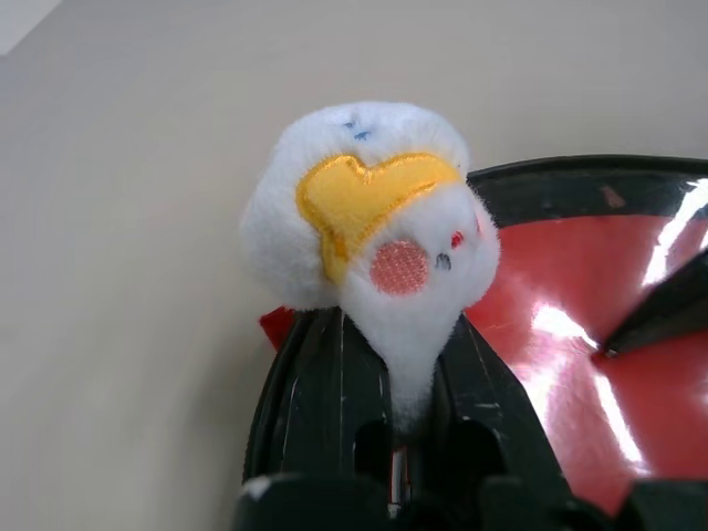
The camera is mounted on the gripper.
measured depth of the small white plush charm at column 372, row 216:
0.069 metres.
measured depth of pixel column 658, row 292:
0.122 metres.
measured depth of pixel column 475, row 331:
0.077 metres.
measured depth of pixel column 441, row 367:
0.067 metres.
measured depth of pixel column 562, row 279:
0.138 metres.
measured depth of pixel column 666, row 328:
0.120 metres.
